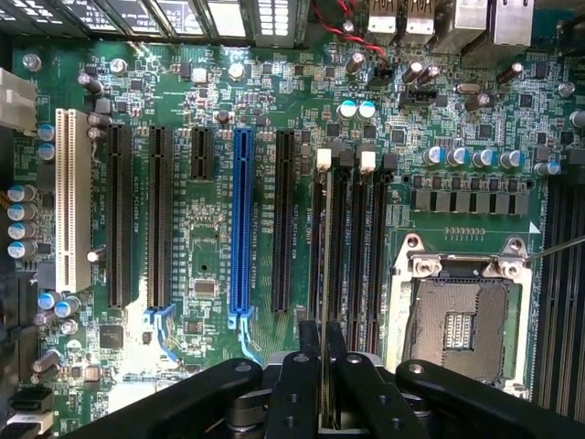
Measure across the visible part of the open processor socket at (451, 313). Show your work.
Physical size ≈ 7.7 cm
Opposite edges: (388, 312), (528, 316)
Size in the image = √((528 − 388)² + (316 − 312)²) = 140 px
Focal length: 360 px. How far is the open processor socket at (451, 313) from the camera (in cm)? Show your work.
Depth = focal length × physical size ÷ size in the image = 360 × 7.7 ÷ 140 = 19.8 cm
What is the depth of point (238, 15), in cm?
15.3
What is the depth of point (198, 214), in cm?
18.4
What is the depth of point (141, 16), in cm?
15.5
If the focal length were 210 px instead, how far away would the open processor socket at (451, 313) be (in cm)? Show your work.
Depth = focal length × physical size ÷ size in the image = 210 × 7.7 ÷ 140 = 11.6 cm
